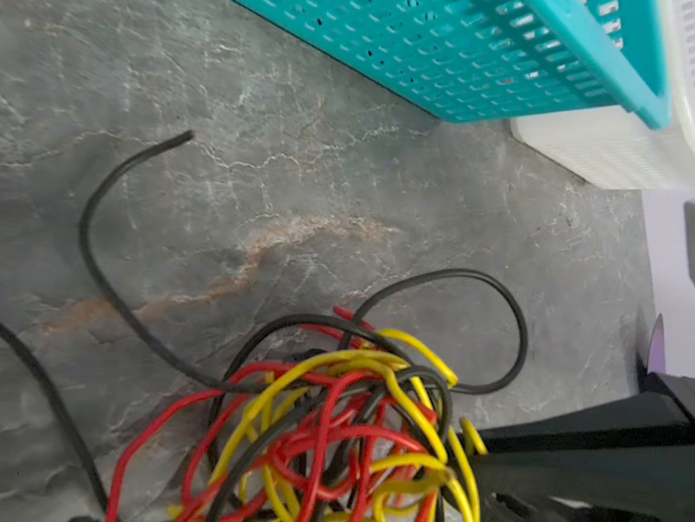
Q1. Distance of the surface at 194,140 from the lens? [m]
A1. 0.171

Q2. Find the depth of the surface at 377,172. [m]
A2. 0.247

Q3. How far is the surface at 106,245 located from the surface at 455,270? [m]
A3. 0.199

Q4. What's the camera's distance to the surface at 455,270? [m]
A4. 0.284

